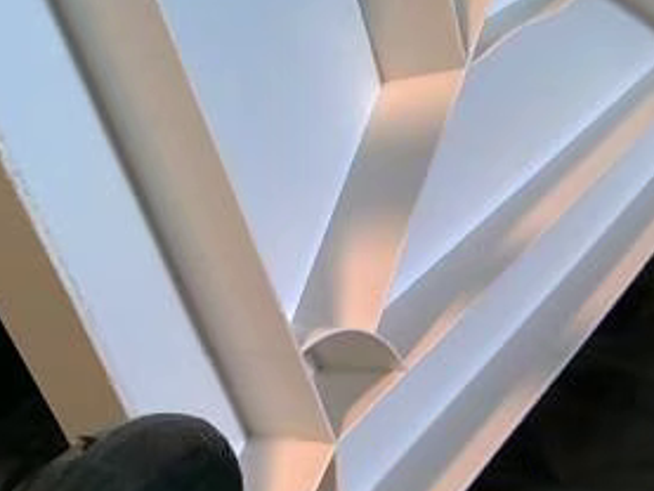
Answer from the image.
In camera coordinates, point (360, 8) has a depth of 335 mm.
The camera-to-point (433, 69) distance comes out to 335 mm.
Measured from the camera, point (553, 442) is 359 mm away.
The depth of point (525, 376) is 370 mm.
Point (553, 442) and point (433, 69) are 147 mm apart.
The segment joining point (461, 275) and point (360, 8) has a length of 101 mm.
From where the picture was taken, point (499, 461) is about 360 mm away.
